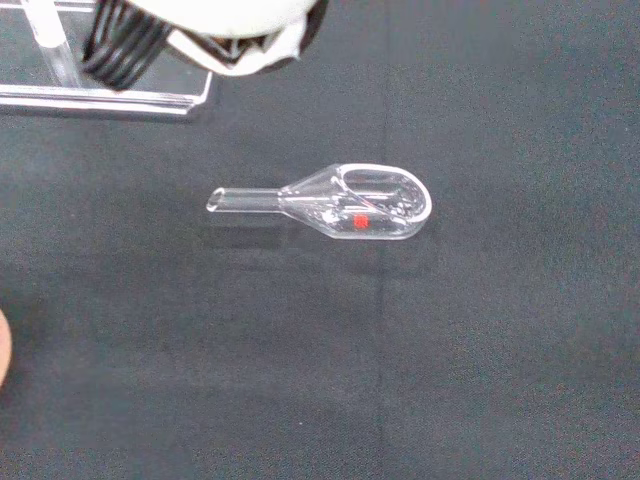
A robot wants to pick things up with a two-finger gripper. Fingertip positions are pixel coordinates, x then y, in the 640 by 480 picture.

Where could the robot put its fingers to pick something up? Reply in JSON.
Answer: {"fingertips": [[318, 257], [339, 156]]}

